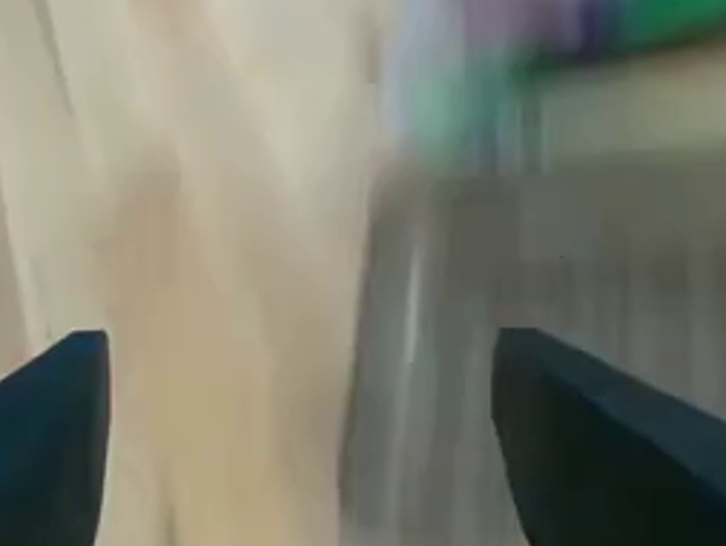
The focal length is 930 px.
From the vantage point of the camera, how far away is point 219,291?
0.37 meters

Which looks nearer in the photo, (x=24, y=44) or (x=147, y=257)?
(x=147, y=257)

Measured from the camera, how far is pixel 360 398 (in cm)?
32.7

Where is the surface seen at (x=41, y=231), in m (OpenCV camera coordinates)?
(-0.146, -0.019, 0.409)

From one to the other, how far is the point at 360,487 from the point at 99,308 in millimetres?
139

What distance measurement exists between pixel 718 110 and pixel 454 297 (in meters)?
0.11

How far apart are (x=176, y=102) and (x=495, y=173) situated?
15.4cm

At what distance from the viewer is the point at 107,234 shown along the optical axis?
0.40 m

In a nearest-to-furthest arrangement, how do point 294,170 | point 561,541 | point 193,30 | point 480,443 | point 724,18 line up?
point 561,541 → point 480,443 → point 724,18 → point 294,170 → point 193,30

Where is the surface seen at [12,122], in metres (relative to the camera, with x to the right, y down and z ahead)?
(-0.175, -0.075, 0.444)

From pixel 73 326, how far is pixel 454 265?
163mm

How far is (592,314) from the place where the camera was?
12.36 inches

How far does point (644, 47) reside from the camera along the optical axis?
0.35m

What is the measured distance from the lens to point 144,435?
351 mm

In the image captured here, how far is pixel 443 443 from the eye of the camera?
0.31 meters

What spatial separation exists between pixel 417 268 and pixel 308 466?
0.260 ft

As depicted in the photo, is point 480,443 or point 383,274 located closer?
point 480,443

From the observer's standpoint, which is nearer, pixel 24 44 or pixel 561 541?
pixel 561 541

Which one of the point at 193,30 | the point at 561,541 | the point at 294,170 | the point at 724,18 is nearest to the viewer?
the point at 561,541

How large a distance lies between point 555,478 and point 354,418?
234mm

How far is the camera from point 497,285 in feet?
1.08

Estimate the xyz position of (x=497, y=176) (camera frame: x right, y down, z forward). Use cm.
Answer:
(4.7, -3.5, 34.4)

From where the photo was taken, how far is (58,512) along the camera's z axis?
81mm
